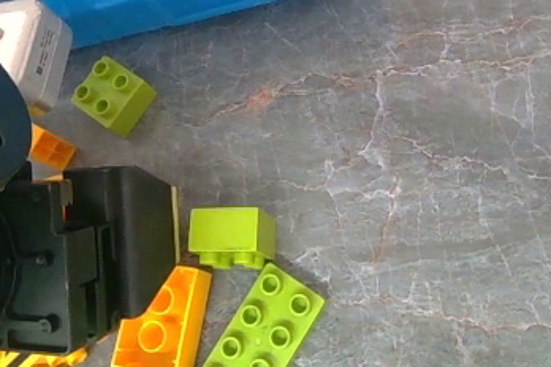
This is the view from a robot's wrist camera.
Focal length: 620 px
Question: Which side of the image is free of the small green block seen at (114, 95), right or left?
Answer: right

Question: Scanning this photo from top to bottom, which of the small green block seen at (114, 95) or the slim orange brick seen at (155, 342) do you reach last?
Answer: the slim orange brick

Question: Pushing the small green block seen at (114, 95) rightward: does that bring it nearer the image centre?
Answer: yes

